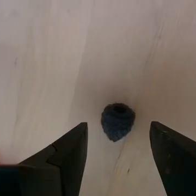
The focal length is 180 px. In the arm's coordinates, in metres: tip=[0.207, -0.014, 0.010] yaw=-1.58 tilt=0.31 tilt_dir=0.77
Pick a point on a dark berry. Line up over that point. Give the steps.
Dark berry: at (117, 121)
Spot straight below the gripper: (116, 127)
Error right in the picture ≈ 0.001 m
Error up in the picture ≈ 0.004 m
Picture right, in the arm's axes = (cos(yaw), sin(yaw)) = (cos(-1.58), sin(-1.58)) = (-0.009, -1.000)
Picture up, in the arm's axes = (-sin(yaw), cos(yaw)) = (1.000, -0.009)
Move = error right * picture right + error up * picture up = 0.001 * (-0.009, -1.000) + 0.004 * (1.000, -0.009) = (0.004, -0.001) m
Target = tip + move = (0.207, -0.014) + (0.004, -0.001) = (0.211, -0.015) m
Distance to move = sqrt(0.004^2 + (-0.001)^2) = 0.004 m
Already lined up (within 0.02 m)? 0.004 < 0.02, so yes
